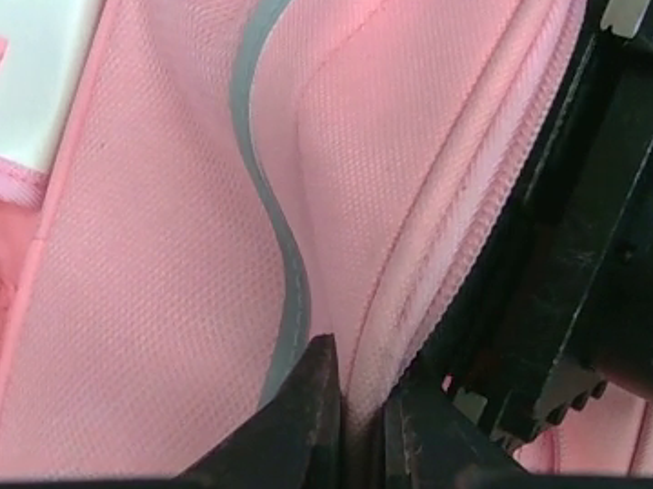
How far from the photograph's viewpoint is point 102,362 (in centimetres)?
18.9

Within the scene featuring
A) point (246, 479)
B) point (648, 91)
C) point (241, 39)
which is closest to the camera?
point (246, 479)

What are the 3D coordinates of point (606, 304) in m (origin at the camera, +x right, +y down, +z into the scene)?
(0.053, 0.011, 0.145)

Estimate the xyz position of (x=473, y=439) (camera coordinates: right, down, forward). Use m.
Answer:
(0.018, 0.023, 0.092)

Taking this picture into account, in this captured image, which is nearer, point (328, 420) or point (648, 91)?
point (328, 420)

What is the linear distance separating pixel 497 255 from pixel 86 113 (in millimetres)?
112

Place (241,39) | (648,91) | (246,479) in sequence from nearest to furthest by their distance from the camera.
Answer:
(246,479) → (648,91) → (241,39)

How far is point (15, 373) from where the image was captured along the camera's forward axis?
7.60 inches

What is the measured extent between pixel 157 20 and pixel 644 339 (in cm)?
13.3

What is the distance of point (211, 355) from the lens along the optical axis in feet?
0.608

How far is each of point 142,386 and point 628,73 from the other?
0.127m

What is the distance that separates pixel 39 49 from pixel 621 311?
0.158m

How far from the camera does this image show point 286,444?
9.1 cm

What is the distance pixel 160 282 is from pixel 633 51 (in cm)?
11.6

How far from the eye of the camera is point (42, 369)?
19.2 centimetres

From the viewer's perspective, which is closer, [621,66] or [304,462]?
[304,462]

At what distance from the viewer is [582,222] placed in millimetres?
134

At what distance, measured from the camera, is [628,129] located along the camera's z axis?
13.3 cm

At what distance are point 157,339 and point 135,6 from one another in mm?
81

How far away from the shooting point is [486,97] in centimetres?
12.3

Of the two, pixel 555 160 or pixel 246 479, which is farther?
pixel 555 160

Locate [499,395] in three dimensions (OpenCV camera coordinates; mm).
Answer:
(30, 26, 135)

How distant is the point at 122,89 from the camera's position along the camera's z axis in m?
0.195
